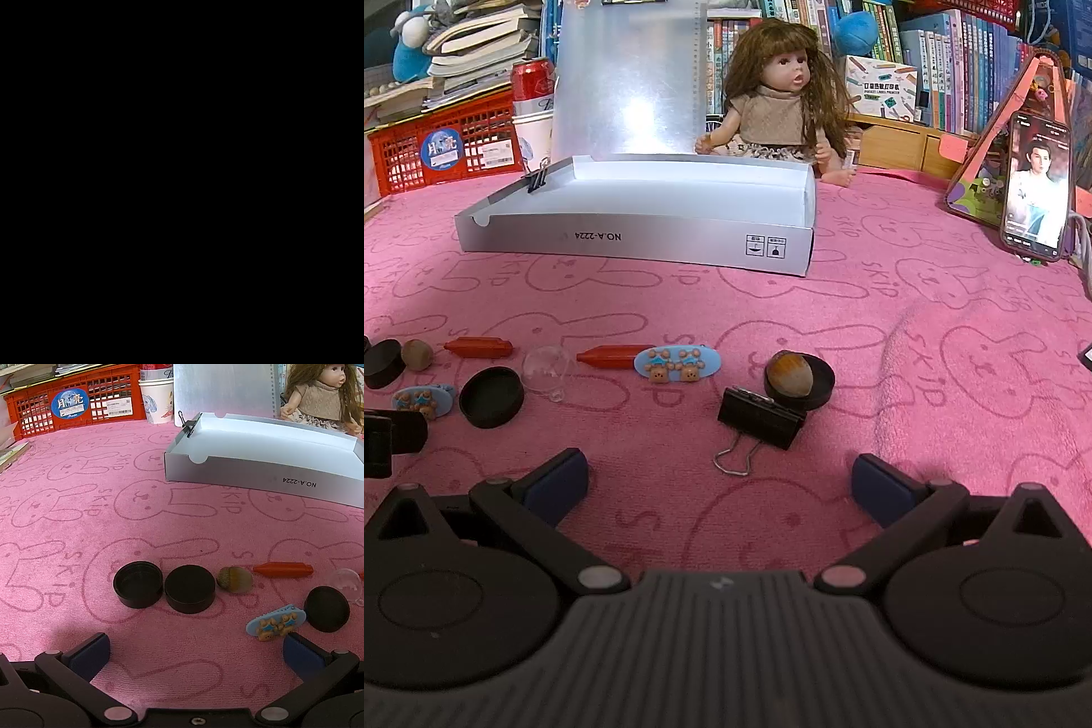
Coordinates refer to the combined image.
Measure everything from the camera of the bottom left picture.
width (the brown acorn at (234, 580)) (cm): 2.5
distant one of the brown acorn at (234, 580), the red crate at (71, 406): red crate
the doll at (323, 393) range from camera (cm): 41.9
